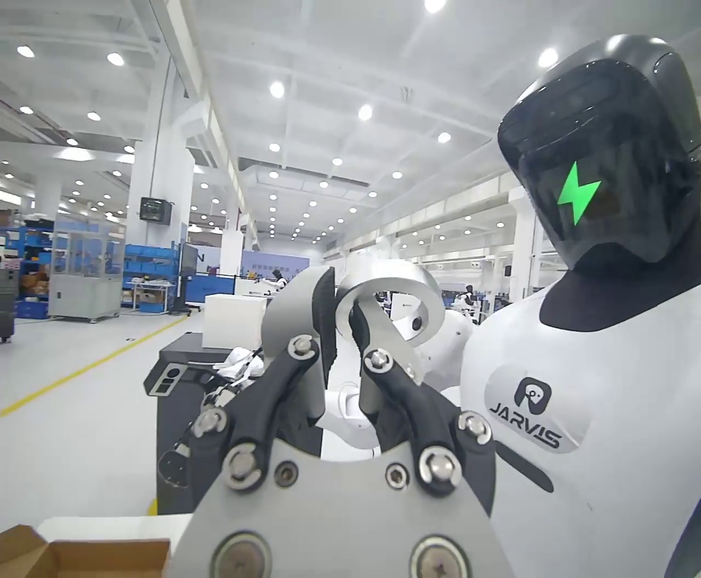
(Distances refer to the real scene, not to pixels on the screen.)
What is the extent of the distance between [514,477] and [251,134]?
6.727 meters

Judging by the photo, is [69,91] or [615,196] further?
[69,91]

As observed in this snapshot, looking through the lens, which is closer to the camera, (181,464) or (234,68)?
(181,464)

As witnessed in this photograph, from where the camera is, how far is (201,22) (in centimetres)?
324.6

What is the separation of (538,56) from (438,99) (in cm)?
140.4

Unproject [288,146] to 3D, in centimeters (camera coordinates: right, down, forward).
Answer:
(-118.4, -327.4, 576.7)

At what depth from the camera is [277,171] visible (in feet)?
23.111

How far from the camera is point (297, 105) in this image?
4.591 m

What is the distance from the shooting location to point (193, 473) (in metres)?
0.061

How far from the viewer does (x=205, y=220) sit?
7306 millimetres

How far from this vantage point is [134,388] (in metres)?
2.641

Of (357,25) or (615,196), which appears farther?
(357,25)

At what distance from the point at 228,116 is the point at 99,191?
13.766ft

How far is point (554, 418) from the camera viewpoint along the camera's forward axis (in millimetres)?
214

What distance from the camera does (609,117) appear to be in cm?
20.1

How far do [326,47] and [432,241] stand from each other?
528.6 cm

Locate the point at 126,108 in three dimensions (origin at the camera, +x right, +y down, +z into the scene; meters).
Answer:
(-4.067, -3.501, 4.603)
